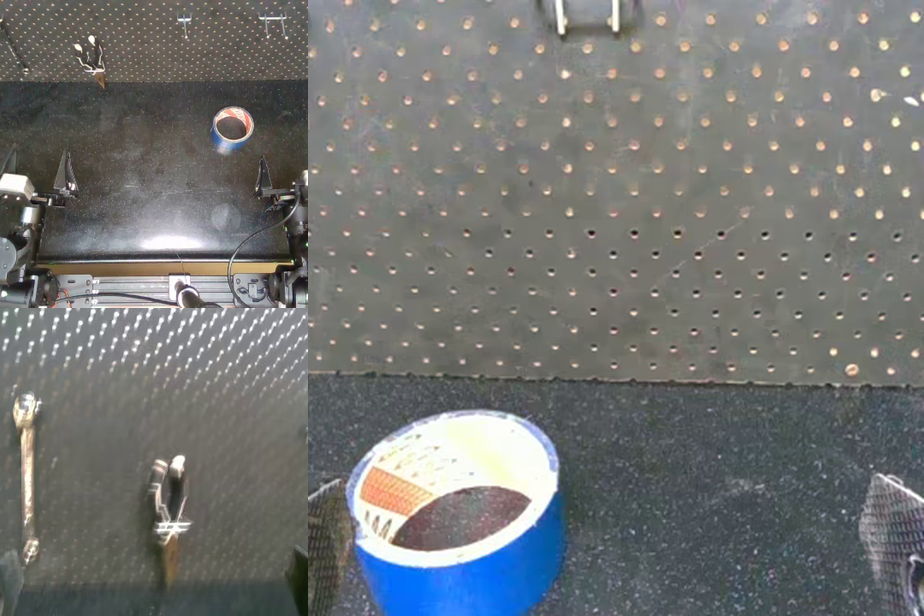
Tell me how far into the scene the tape roll at 457,510 sits, measured from the camera.
Answer: Around 11.3 inches.
Tell me how far into the scene the spot at 801,175 sits, measured from the camera.
Answer: Around 12.6 inches.
Tell me how far into the scene the spot at 591,77 sits, measured from the camera.
Answer: Around 12.0 inches.
